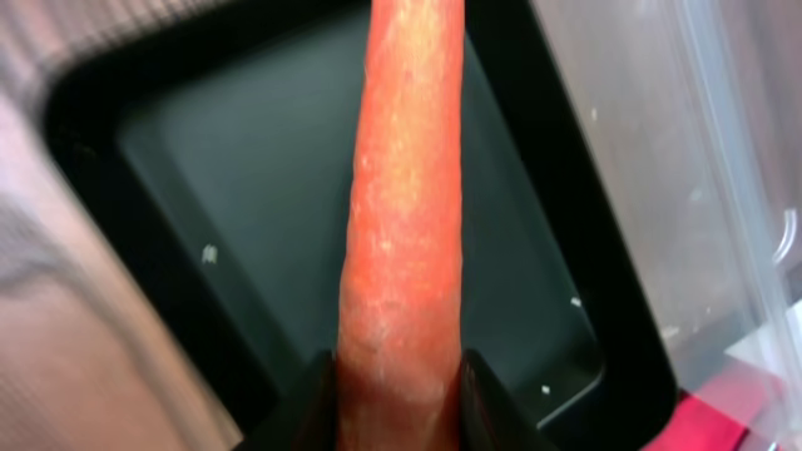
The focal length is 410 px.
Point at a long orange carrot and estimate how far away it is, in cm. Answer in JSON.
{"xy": [407, 214], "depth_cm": 8.9}
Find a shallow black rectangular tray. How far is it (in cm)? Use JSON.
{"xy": [251, 188], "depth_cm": 18.4}
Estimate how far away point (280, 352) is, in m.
0.195
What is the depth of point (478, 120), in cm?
21.1
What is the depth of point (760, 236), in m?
0.274
